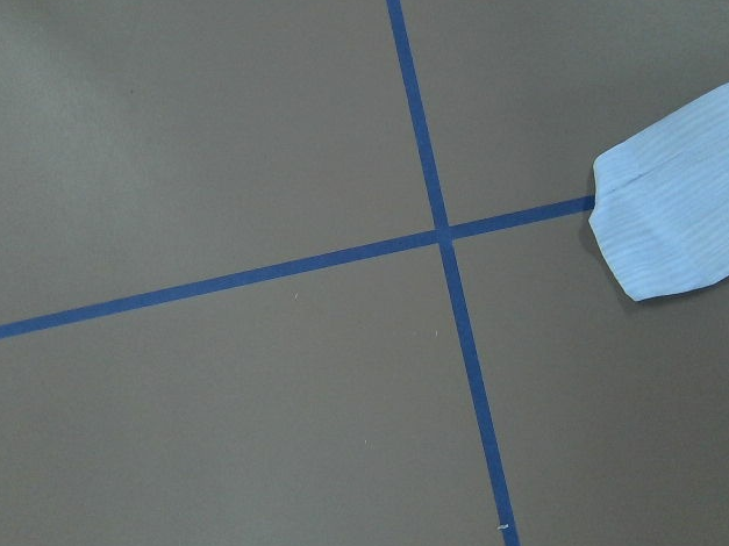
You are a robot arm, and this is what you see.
dist point (462,224) to point (277,108) (inches) = 6.4
point (278,195) to point (562,469) dist (inches) = 11.0
point (562,469) z distance from camera (inches) = 14.5
point (277,108) depth value (inches) = 16.0
